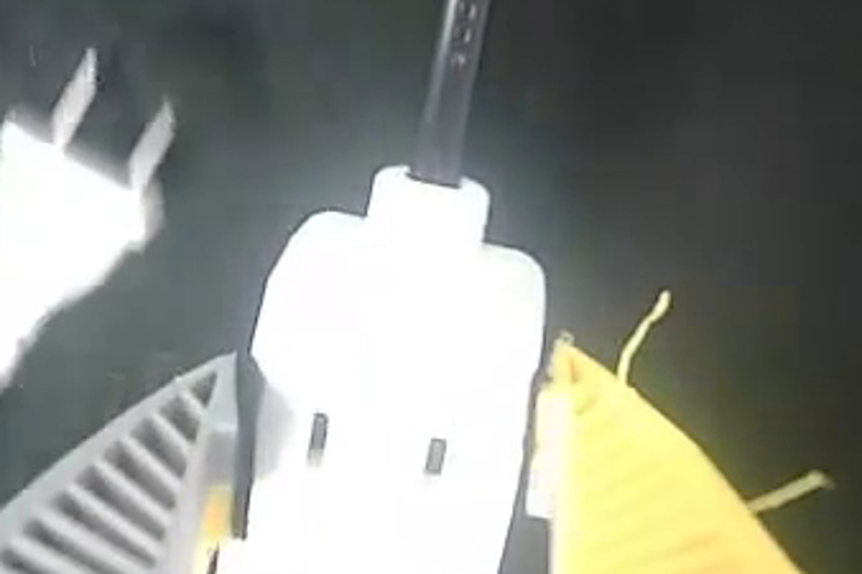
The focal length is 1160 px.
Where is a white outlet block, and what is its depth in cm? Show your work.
Location: (399, 332)
Opposite edges: (260, 411), (524, 455)
Apparent size = sqrt((524 - 260)^2 + (455 - 411)^2) = 268 px
True size: about 3.0 cm
Distance from the camera = focal length * true size / apparent size = 1160 * 3.0 / 268 = 13.0 cm
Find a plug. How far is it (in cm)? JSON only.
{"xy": [70, 205], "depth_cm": 17.8}
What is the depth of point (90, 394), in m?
0.190
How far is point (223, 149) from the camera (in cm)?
17.8
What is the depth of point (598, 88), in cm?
17.4
